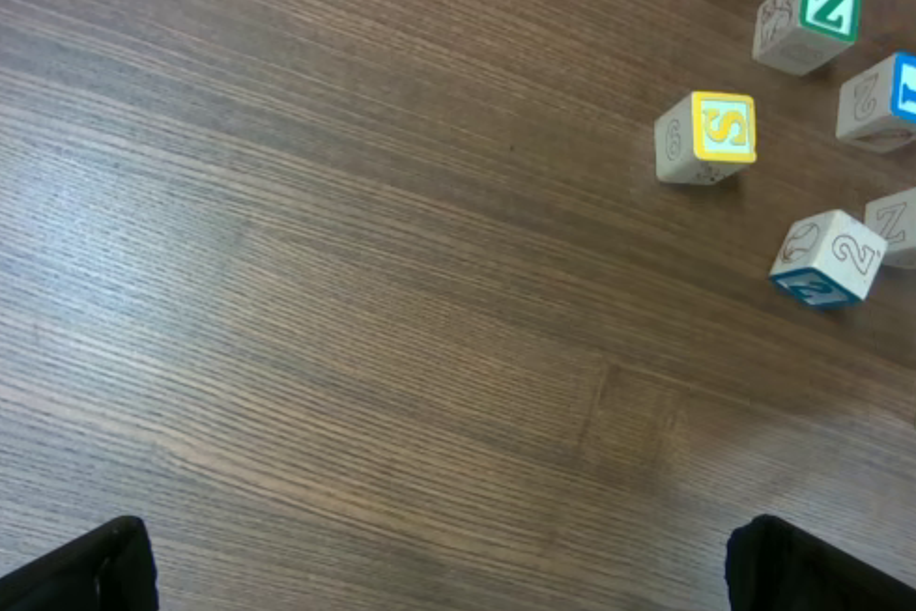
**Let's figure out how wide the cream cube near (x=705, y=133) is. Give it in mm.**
roughly 41 millimeters

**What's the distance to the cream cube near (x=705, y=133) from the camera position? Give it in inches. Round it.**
roughly 10 inches

